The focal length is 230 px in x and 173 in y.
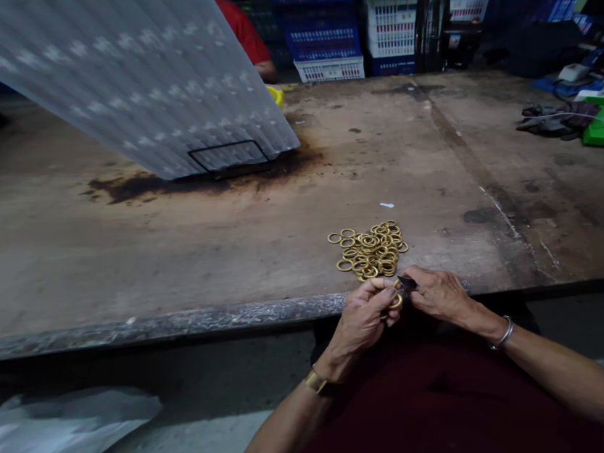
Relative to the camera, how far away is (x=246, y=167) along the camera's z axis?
2.386 feet

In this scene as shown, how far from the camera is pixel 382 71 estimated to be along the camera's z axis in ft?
6.168

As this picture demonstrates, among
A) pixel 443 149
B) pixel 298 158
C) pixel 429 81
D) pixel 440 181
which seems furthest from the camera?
pixel 429 81

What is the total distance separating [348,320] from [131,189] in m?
0.757

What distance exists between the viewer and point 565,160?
386 mm

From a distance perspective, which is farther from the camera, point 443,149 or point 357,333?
point 443,149

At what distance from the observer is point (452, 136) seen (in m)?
0.565

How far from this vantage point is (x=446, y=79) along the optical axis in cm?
77.2

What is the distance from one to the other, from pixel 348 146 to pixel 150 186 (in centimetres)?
54.1

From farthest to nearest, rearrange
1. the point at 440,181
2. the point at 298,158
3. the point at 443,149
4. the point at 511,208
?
the point at 298,158, the point at 443,149, the point at 440,181, the point at 511,208

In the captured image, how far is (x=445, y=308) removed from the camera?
0.813 feet

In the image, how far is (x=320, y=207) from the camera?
0.541 m

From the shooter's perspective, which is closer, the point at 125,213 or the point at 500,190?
the point at 500,190

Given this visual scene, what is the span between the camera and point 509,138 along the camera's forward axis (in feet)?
1.613

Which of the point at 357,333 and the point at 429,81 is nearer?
the point at 357,333

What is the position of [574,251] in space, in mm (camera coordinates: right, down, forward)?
(482, 62, 276)

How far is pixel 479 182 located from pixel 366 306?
449 mm

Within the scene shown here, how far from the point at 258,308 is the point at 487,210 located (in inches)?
19.71

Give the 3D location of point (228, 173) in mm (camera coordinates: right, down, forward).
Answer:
(-180, -186, 731)

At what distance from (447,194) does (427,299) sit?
33.1 centimetres

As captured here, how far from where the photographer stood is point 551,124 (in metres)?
0.428

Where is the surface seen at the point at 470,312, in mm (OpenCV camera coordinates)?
(200, 143, 234)

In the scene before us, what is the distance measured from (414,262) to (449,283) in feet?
0.372
